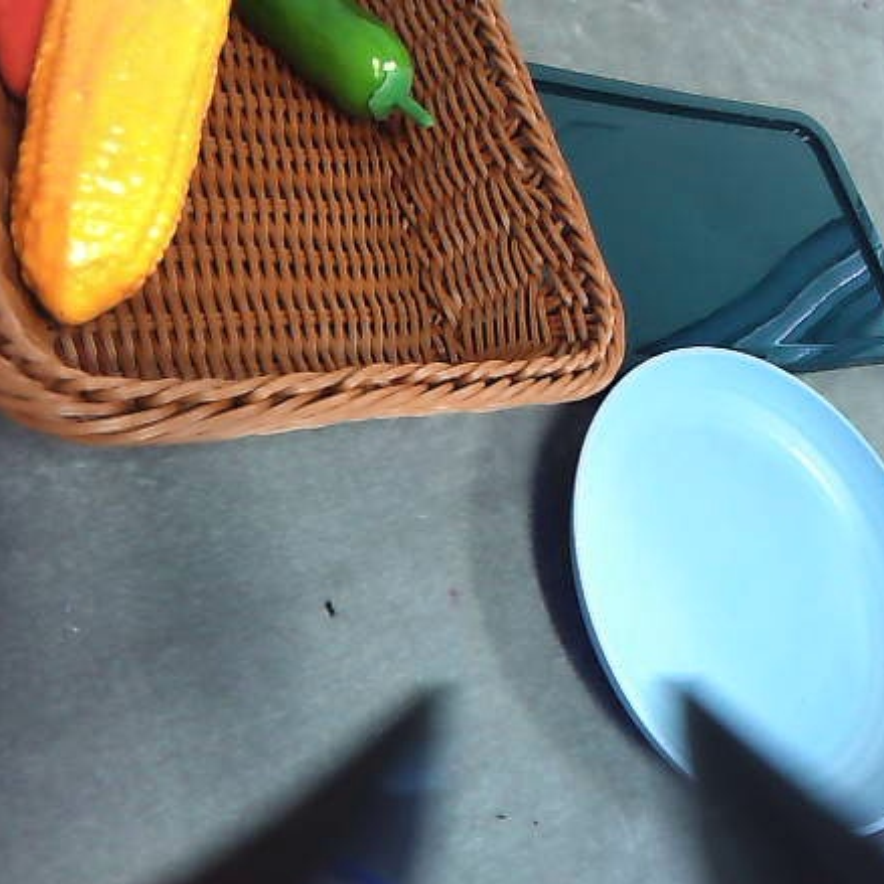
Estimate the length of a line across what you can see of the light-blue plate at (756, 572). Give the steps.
Real size ≈ 20.1 cm
Edges: (645, 363), (877, 828)
Size in the image = √((877 - 645)² + (828 - 363)²) = 520 px
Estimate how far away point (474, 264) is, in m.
0.335
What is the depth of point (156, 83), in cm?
25.5
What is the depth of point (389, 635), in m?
0.293
